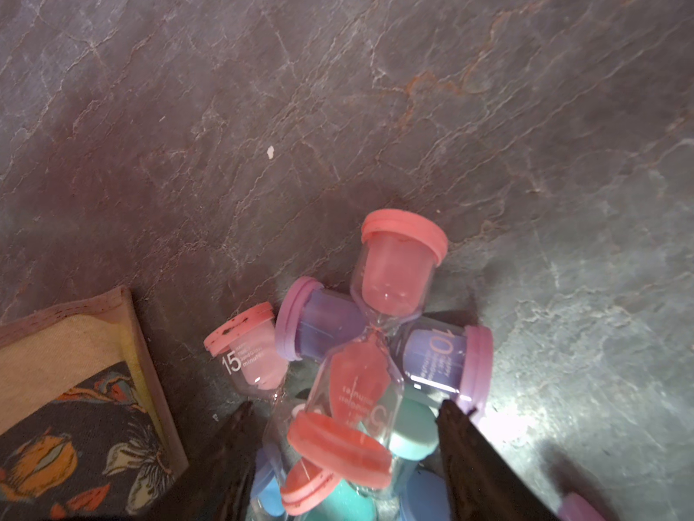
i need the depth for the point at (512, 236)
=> The distance between the lens and the point at (512, 236) is 151 mm.
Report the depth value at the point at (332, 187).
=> The z-distance from the camera to the point at (332, 187) is 179 mm.
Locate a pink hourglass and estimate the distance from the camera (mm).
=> (364, 374), 120 mm
